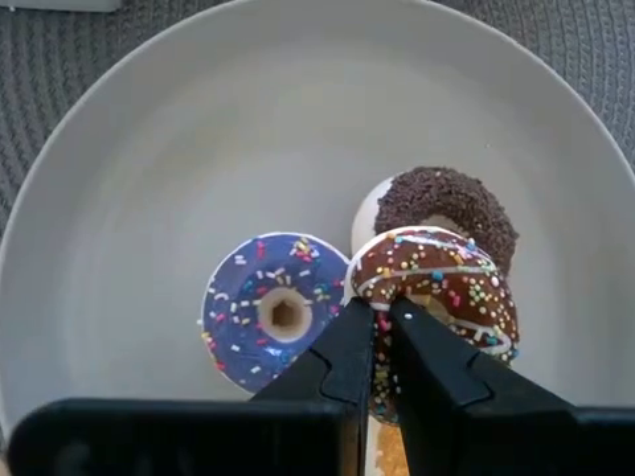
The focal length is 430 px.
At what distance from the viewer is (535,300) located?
0.140m

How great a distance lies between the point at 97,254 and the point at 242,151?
5.6 cm

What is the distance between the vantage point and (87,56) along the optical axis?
0.149 meters

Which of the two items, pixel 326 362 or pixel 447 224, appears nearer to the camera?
pixel 326 362

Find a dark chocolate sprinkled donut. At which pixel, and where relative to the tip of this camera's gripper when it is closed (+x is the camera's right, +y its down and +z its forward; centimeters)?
(445, 213), offset (2.5, -2.8, 1.5)

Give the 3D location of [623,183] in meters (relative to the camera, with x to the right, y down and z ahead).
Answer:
(0.095, -0.017, 0.130)

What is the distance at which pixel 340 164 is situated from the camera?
14.5 centimetres

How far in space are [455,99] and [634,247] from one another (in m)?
0.074

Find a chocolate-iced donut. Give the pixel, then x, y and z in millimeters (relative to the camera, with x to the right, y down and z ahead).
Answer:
(437, 286), at (29, 12, 102)

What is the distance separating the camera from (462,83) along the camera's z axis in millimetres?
144

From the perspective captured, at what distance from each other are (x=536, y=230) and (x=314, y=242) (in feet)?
0.259

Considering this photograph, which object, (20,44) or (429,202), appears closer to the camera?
(429,202)

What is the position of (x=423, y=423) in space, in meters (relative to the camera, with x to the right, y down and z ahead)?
(0.016, 0.029, 0.065)

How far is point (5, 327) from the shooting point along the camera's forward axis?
0.118 m

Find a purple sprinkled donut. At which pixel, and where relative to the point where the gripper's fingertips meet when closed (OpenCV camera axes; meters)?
(274, 304), offset (-0.025, -0.001, 0.014)

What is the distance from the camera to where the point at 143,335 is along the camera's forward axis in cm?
13.2

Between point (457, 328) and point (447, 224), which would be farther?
point (447, 224)

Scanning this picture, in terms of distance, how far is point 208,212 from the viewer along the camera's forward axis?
0.140 meters

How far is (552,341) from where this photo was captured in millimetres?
137

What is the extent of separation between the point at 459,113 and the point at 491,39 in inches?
0.96
